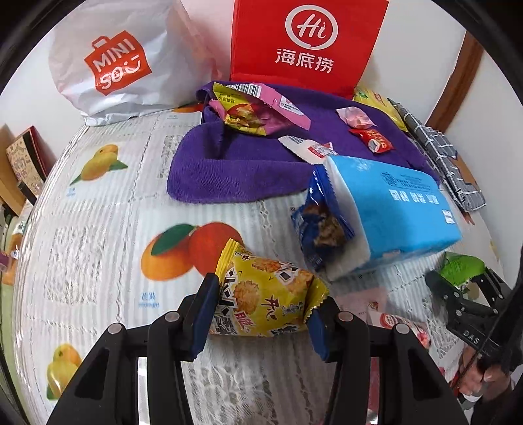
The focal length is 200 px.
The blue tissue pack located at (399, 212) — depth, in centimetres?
approx. 11.8 cm
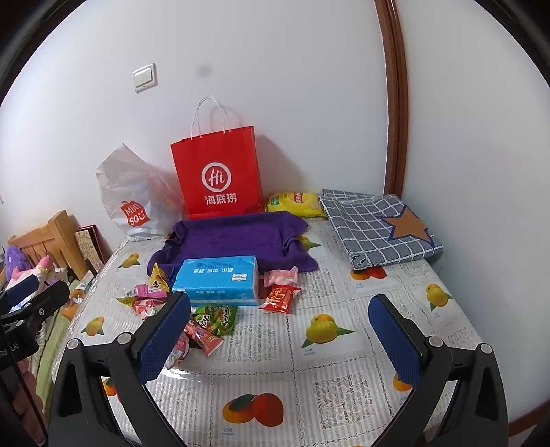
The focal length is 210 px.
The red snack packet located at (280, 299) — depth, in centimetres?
approx. 35.9 cm
